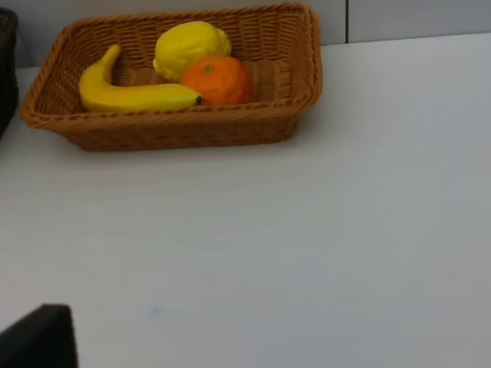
Input: How long is the orange-tan basket? Round it. Tell me briefly.
Output: About 30 cm, I think.
Input: How far is the orange-tan basket at (185, 129) located from the banana at (132, 96)? Round it. Answer in a sentence.
Output: The distance is about 7 cm.
Input: How far from the camera would you say the orange-tan basket is? Round it. Tell me briefly.
Output: About 53 cm from the camera.
Input: How far is the banana from where the picture was taken? Round it. Answer in a sentence.
Output: I'd say 54 cm.
